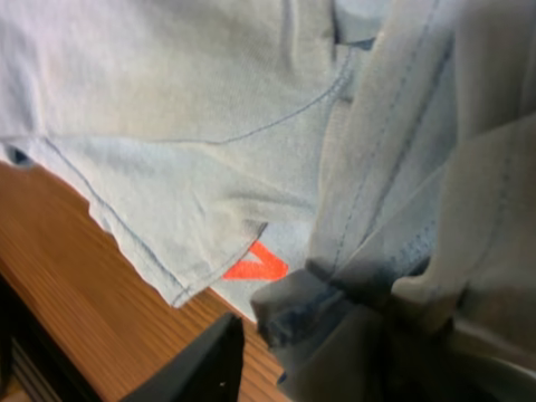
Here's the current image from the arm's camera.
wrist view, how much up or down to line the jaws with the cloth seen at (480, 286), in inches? Up by 1 inch
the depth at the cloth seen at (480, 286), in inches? About 3 inches
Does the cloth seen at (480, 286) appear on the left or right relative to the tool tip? Right
